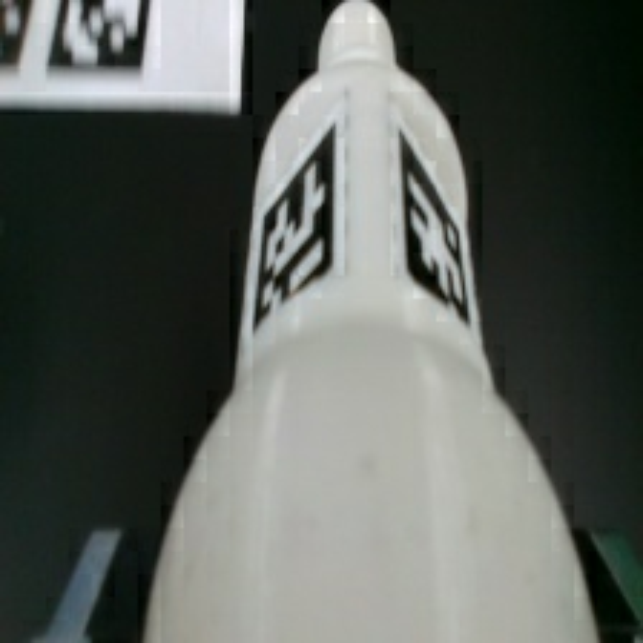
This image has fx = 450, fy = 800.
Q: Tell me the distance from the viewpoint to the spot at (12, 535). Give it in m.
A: 0.172 m
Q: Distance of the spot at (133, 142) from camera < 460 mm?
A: Yes
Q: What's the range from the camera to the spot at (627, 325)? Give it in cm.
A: 20.6 cm
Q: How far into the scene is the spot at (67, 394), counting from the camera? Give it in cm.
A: 18.8 cm
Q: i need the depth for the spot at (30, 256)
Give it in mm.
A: 204 mm
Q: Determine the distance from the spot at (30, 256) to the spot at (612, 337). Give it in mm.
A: 262 mm
